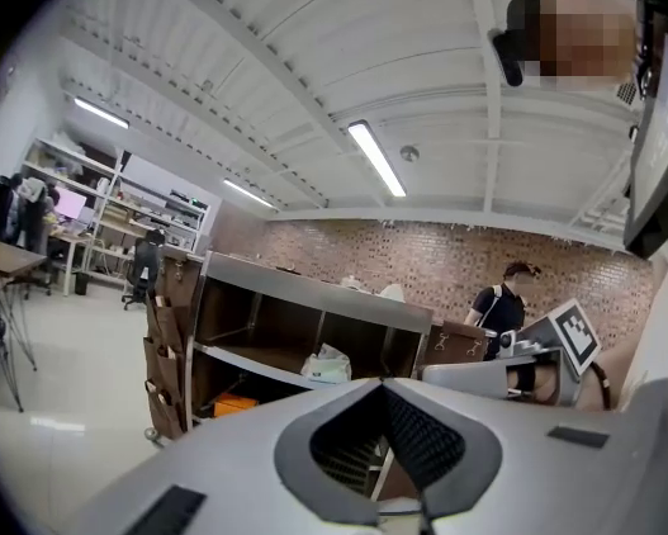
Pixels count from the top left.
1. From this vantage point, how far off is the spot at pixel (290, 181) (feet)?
11.0 feet
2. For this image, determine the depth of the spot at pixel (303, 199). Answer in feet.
13.5 feet
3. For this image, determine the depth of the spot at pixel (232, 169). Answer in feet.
11.4 feet
